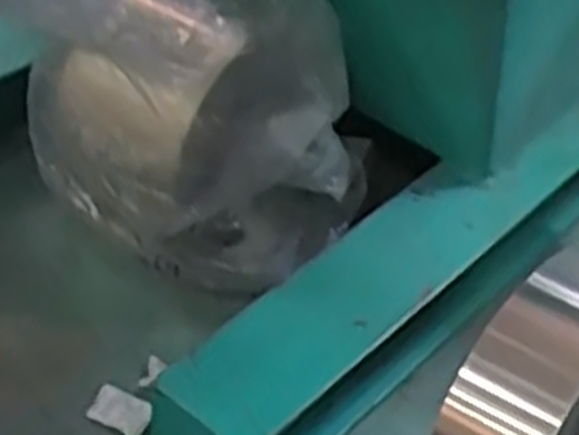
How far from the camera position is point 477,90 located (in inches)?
35.49

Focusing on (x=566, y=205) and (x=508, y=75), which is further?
(x=566, y=205)

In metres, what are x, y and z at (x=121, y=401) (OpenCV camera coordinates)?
(-0.142, 0.156, 0.837)

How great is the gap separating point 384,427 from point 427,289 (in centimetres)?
12.6

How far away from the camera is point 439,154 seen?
95.4cm

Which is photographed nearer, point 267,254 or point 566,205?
point 267,254

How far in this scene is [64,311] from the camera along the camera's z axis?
0.899 m

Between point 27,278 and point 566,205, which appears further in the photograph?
point 566,205

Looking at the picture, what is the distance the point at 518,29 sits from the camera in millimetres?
876

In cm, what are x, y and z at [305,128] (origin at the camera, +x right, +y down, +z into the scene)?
(1.4, -7.5, 85.2)

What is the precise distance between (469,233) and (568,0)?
0.230 meters

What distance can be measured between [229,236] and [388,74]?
20.5 cm

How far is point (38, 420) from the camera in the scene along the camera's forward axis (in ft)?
2.704

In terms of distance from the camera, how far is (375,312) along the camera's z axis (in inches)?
32.08

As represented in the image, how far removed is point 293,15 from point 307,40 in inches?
0.96

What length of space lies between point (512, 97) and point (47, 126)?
0.431 m

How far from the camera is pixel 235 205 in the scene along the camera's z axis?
90.0 cm

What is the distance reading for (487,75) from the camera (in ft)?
2.914

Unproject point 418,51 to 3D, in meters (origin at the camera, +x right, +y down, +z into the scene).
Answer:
(0.115, -0.148, 0.906)

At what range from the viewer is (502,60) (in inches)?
34.64

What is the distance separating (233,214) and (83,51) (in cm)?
20.9
